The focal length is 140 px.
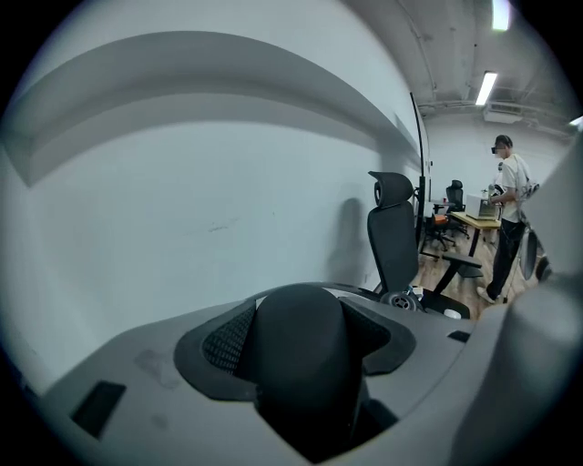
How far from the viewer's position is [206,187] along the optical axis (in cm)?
30.2

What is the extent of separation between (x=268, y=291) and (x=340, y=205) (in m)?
0.486

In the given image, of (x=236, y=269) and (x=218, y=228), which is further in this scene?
(x=236, y=269)

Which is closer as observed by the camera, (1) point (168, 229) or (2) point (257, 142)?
(1) point (168, 229)

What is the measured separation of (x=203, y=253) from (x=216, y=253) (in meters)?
0.034

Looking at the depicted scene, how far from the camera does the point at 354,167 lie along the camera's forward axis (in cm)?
65.9

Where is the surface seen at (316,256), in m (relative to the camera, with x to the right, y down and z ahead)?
(0.101, 0.103, 0.580)

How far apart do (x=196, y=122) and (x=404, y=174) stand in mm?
2016

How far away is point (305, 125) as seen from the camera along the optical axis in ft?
1.432

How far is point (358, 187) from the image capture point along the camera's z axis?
2.310ft

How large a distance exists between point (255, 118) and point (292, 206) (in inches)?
11.84

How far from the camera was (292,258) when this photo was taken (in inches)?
19.80

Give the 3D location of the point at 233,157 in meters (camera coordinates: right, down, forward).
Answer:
(-0.158, -0.201, 0.325)

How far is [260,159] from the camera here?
37.0 centimetres

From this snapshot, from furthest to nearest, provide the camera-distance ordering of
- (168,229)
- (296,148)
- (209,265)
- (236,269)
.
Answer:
(296,148), (236,269), (209,265), (168,229)

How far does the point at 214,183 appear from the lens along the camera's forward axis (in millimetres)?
311

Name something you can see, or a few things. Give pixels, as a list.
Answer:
- person (506, 214)

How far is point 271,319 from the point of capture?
0.092 metres
